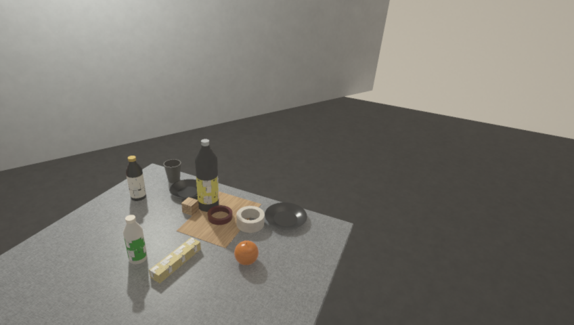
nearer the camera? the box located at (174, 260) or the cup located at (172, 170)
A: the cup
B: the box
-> B: the box
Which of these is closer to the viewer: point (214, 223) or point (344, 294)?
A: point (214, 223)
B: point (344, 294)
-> A: point (214, 223)
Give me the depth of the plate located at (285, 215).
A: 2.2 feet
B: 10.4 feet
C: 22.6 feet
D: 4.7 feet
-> D: 4.7 feet
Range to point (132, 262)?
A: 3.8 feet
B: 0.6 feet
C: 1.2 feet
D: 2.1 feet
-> A: 3.8 feet
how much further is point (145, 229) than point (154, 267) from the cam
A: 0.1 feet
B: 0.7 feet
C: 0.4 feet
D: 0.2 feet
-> B: 0.7 feet
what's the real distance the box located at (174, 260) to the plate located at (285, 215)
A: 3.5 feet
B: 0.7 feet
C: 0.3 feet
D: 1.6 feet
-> D: 1.6 feet
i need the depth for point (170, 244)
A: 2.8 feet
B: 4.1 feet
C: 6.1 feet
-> B: 4.1 feet
